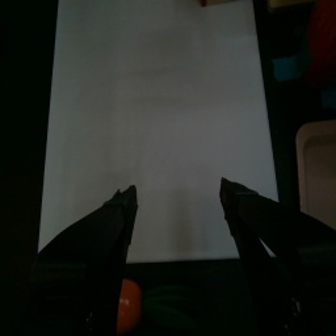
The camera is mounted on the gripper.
Prompt: i need the depth for the white sheet at (157, 106)
Response: Approximately 24.7 centimeters.

Prompt: i need the depth for point (200, 316)
Response: Approximately 20.0 centimeters.

Prompt: i need the depth for point (167, 248)
Response: Approximately 21.4 centimeters.

Prompt: i need the depth for point (180, 117)
Response: Approximately 24.1 centimeters.

Prompt: i need the depth for point (284, 63)
Response: Approximately 24.4 centimeters.

Prompt: i need the depth for point (92, 60)
Response: Approximately 26.9 centimeters.

